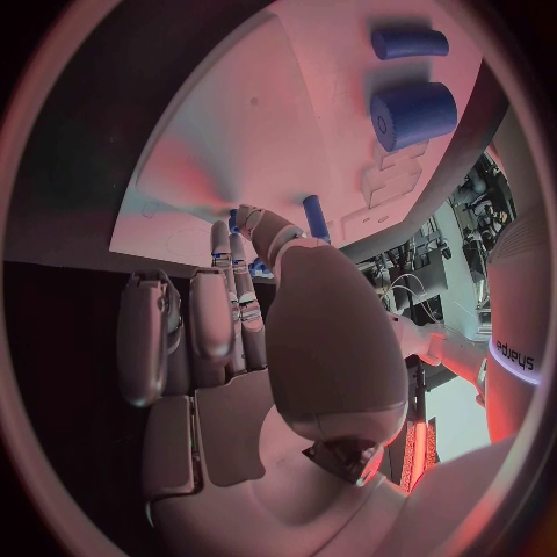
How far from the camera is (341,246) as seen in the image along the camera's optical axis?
352 millimetres

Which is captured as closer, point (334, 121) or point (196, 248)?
point (334, 121)

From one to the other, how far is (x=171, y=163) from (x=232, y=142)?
4.4 cm

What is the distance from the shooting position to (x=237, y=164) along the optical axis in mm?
102

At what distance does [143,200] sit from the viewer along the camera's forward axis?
94mm

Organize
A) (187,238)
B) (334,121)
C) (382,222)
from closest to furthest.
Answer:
1. (334,121)
2. (187,238)
3. (382,222)

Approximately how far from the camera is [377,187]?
0.429ft

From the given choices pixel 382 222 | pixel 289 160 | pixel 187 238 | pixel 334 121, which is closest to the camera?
pixel 334 121

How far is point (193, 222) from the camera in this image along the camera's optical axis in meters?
0.144

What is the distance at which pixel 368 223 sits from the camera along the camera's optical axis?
0.244 m

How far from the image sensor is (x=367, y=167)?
0.129 meters

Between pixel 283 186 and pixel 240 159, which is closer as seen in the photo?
pixel 240 159

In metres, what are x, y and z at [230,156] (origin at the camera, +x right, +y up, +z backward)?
(-0.031, 0.069, -0.094)

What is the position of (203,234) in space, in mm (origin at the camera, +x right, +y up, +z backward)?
(-84, 41, -170)

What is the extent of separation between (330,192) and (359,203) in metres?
0.068

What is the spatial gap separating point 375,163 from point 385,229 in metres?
0.281

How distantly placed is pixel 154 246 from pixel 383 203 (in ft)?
1.025

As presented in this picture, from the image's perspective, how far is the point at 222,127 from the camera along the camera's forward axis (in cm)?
7.3

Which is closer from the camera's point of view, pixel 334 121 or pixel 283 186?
pixel 334 121

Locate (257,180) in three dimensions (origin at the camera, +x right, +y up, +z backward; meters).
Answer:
(-0.015, 0.067, -0.122)

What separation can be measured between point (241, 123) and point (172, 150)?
0.152ft

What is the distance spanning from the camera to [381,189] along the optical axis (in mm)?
134

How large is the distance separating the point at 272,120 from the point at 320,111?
3.3 centimetres
